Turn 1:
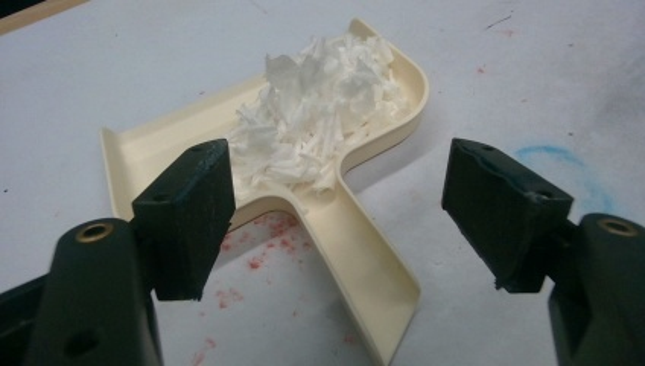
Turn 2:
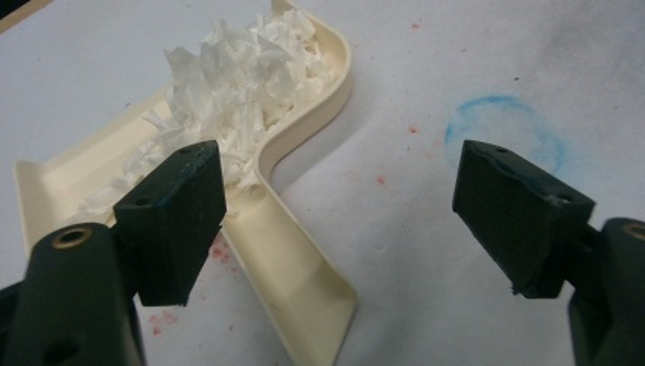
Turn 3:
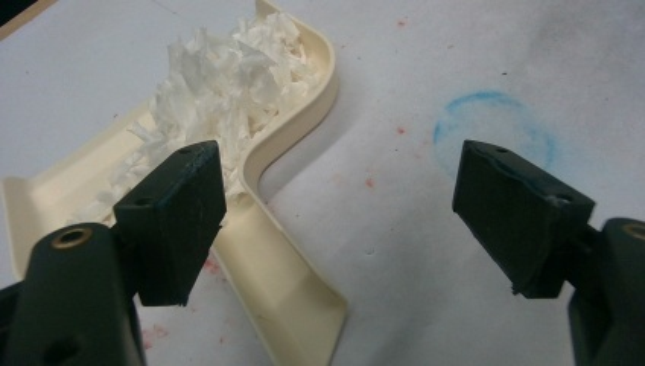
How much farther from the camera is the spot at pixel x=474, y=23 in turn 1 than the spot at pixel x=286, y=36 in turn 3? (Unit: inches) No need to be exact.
2 inches
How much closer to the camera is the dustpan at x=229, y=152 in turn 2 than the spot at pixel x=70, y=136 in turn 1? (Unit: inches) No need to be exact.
3 inches
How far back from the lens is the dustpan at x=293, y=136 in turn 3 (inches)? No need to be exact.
~6 inches
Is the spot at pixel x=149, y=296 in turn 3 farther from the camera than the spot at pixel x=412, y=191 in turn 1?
no
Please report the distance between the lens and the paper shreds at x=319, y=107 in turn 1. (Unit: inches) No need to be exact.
~7 inches
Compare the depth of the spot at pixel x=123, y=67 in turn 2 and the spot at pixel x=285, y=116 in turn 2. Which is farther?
the spot at pixel x=123, y=67 in turn 2
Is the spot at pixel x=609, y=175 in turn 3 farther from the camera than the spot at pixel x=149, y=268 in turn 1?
yes
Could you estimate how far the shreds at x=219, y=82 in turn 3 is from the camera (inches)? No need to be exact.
~6 inches
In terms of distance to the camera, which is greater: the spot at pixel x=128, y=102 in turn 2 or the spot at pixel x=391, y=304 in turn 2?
the spot at pixel x=128, y=102 in turn 2
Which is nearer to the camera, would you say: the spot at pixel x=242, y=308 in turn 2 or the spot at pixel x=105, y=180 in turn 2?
the spot at pixel x=242, y=308 in turn 2
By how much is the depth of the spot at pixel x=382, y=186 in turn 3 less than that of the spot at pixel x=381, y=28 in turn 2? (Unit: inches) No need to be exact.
2 inches
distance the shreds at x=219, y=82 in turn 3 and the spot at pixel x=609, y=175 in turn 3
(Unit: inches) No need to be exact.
~6 inches
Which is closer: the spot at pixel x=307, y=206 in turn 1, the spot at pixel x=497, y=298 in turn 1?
the spot at pixel x=497, y=298 in turn 1
